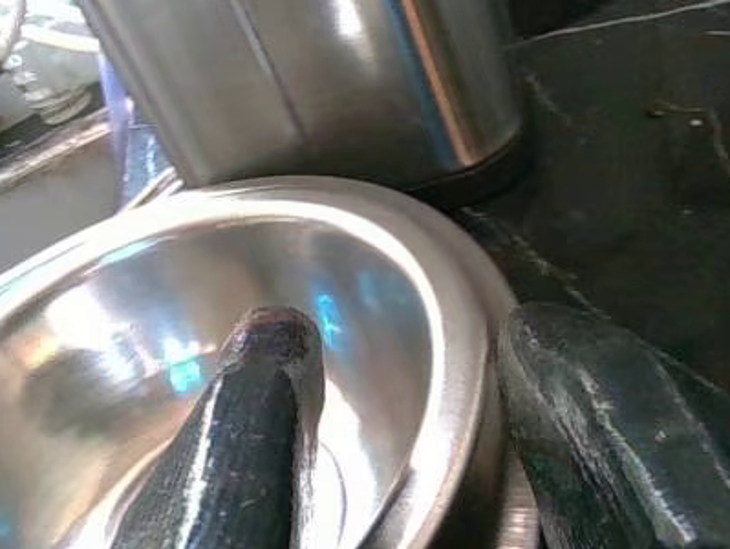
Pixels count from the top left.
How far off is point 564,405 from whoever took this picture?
Maybe 75 millimetres.
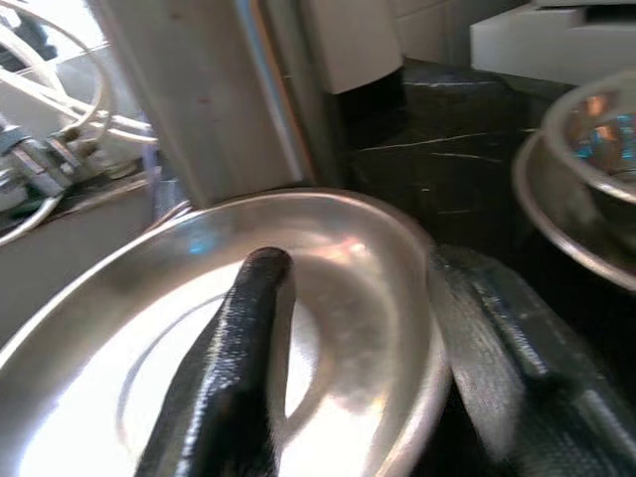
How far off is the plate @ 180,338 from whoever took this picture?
Maybe 208 millimetres.
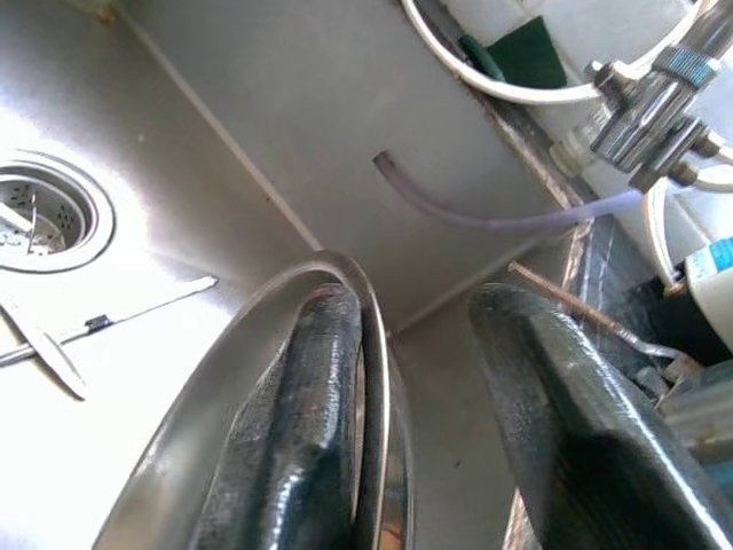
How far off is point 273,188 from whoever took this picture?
Maybe 469 millimetres.
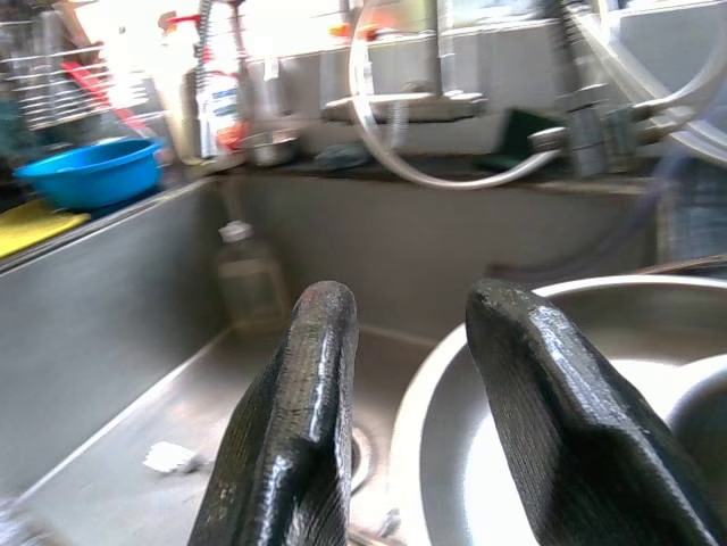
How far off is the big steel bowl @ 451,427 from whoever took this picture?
Maybe 171 millimetres.
